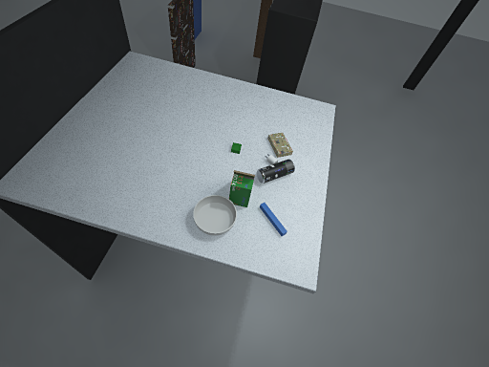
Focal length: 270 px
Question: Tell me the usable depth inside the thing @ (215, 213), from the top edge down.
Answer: 0.03 meters.

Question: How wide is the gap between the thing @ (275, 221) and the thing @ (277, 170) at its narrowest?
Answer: 0.08 meters.

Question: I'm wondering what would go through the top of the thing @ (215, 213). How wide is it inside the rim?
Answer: 0.13 meters.

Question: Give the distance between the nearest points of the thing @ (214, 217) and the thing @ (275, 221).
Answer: 0.09 meters.

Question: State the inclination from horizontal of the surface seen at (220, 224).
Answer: 0 degrees.

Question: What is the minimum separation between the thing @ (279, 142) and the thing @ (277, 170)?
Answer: 0.04 meters.

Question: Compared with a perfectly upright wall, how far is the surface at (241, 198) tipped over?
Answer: 0 degrees.

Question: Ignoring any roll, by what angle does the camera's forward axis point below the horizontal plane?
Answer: 55 degrees.

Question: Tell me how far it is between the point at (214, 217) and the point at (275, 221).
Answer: 0.19 meters.

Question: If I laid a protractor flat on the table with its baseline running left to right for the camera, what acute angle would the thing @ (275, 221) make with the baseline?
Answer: 56 degrees.

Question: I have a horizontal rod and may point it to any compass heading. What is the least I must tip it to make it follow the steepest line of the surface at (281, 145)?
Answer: 1 degree.

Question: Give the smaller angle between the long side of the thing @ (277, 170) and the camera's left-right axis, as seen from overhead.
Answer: 27 degrees.

